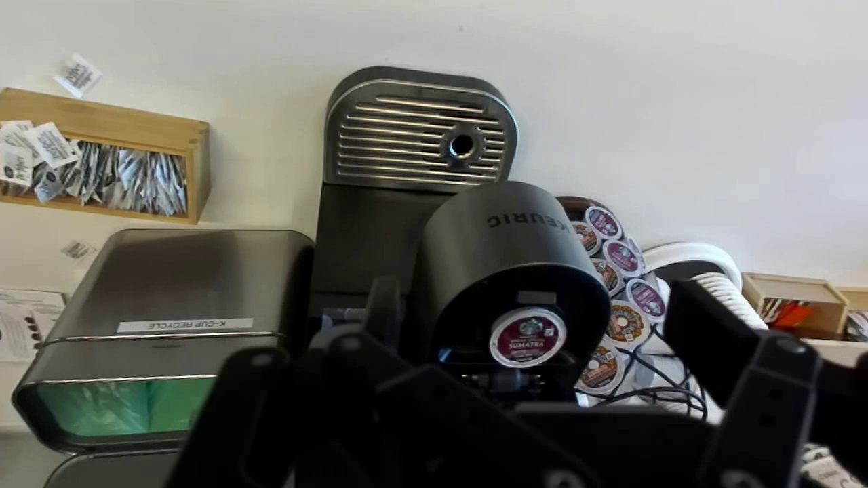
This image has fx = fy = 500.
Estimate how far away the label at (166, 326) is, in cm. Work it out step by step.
Actual size ≈ 12.2 cm
Edge pixels: (118, 328), (252, 323)
Size in pixels = √((252 − 118)² + (328 − 323)²) = 134 px
Depth = focal length × actual size / size in pixels = 500 × 12.2 / 134 = 45.5 cm
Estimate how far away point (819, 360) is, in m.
0.11
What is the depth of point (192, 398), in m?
0.53
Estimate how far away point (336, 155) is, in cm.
51.1
